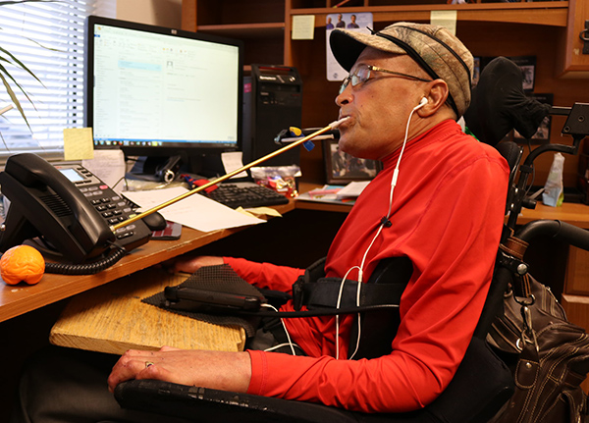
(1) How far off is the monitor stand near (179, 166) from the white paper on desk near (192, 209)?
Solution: Measured point to point, the white paper on desk near (192, 209) and the monitor stand near (179, 166) are 1.0 ft apart.
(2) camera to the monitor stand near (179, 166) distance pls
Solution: Relative to the camera, the monitor stand near (179, 166) sits at a depth of 6.8 ft.
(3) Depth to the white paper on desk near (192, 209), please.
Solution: The estimated depth of the white paper on desk near (192, 209) from the camera is 5.8 ft.
